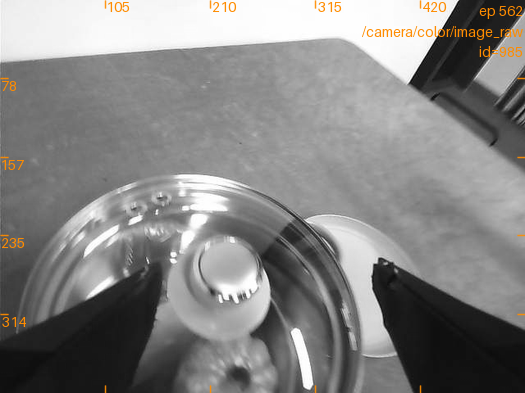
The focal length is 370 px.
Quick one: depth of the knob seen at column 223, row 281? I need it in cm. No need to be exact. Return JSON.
{"answer_cm": 23}
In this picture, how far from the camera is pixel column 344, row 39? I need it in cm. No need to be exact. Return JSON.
{"answer_cm": 112}
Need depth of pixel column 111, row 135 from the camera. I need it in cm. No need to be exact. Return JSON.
{"answer_cm": 56}
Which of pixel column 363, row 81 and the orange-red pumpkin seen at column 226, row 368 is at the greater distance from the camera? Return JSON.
{"answer": "pixel column 363, row 81"}
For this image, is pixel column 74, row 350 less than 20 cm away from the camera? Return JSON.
{"answer": true}
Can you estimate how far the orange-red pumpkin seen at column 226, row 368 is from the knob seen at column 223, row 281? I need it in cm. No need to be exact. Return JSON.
{"answer_cm": 10}
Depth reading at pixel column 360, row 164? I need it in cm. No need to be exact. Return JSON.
{"answer_cm": 70}
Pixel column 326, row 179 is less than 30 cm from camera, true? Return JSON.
{"answer": false}
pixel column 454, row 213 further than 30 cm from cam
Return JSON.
{"answer": true}
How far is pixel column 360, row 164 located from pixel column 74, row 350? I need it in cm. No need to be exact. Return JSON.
{"answer_cm": 66}
